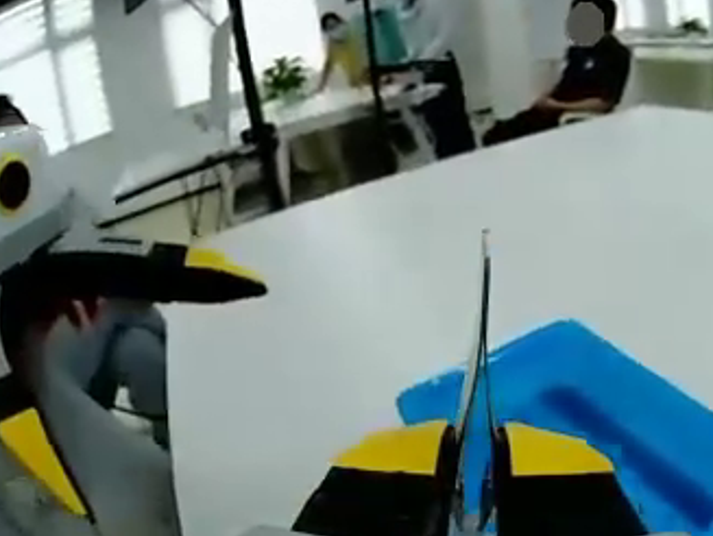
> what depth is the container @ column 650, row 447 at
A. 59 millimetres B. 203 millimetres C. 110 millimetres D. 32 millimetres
B
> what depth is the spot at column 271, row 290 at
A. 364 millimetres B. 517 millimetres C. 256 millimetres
B
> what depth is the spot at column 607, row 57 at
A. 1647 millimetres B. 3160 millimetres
A
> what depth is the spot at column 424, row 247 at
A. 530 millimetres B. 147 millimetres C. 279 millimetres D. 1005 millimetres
A
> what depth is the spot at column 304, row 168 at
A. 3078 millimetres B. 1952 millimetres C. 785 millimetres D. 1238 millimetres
A
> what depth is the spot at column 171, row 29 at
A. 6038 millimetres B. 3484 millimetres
B
